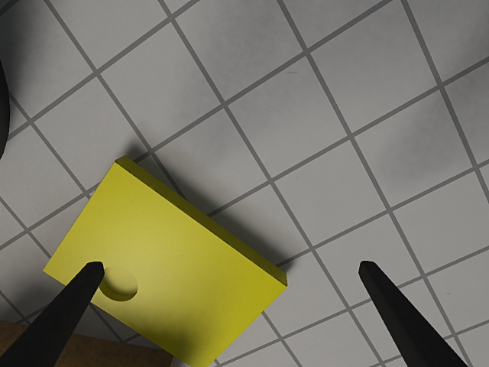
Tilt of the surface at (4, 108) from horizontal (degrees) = 90 deg
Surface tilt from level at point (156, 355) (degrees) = 90 deg
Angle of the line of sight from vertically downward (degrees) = 17 deg
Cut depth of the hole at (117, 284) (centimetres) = 0.5 centimetres
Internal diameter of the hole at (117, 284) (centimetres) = 1.9 centimetres
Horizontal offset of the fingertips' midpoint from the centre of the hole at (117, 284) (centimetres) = 6.4 centimetres
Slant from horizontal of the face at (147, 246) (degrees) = 0 deg
